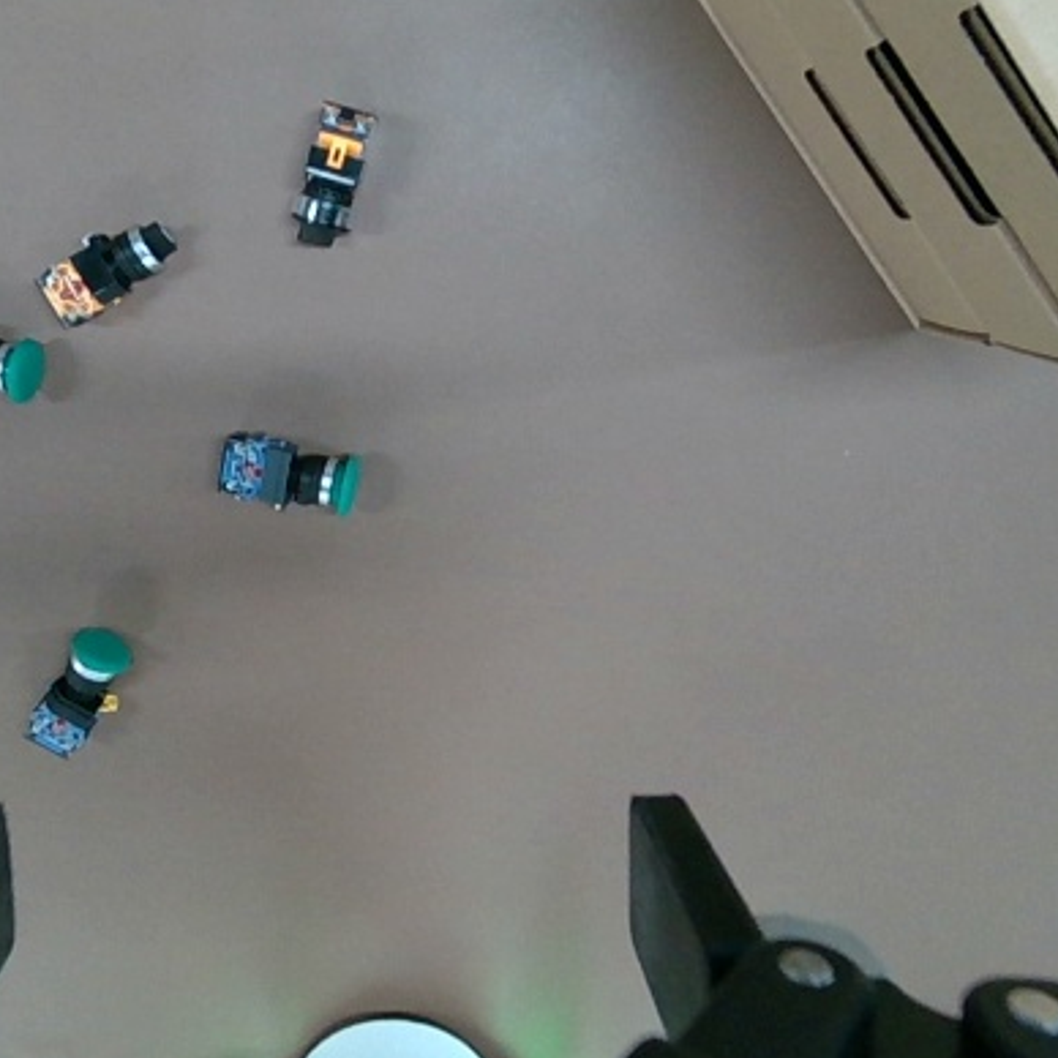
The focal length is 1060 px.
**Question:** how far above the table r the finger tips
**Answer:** around 0.46 m

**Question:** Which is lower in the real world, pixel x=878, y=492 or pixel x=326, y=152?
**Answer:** pixel x=878, y=492

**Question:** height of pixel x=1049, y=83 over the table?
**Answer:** around 0.25 m

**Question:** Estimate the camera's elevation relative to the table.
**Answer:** around 0.61 m

